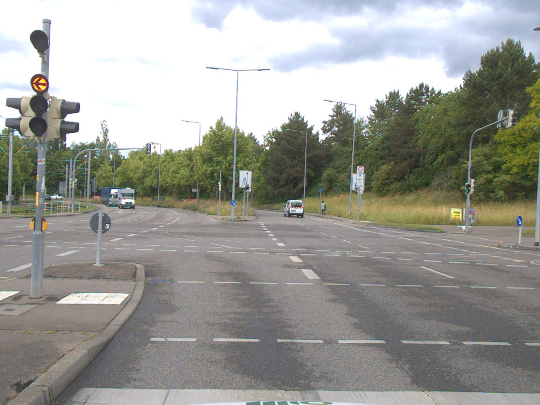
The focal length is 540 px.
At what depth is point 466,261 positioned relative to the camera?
14681 mm

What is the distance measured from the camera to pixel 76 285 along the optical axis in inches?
361

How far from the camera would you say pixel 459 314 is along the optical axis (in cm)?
768

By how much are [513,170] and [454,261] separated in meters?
37.3

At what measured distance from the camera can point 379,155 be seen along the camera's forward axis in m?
78.2

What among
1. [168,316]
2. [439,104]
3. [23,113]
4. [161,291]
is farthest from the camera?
[439,104]

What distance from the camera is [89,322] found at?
6.50 m

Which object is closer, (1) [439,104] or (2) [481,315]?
(2) [481,315]

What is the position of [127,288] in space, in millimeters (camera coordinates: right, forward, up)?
(-2381, 9084, -1369)

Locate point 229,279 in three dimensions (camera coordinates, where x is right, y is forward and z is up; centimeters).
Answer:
(-77, 1040, -141)

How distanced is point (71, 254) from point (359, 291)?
8.48m

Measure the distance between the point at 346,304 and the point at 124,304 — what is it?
3238mm

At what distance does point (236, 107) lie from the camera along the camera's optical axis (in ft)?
140

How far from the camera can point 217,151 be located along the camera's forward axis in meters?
62.7

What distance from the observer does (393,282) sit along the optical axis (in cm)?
1057

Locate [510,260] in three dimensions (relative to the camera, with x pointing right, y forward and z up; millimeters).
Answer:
(6689, 15271, -1534)

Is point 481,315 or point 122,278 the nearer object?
point 481,315

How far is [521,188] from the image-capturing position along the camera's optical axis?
49722 mm

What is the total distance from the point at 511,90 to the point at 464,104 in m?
5.31

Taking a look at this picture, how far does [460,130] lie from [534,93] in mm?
7576

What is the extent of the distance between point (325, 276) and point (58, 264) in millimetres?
5950

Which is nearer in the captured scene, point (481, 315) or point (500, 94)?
point (481, 315)

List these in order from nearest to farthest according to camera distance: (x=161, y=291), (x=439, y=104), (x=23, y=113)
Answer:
(x=23, y=113), (x=161, y=291), (x=439, y=104)
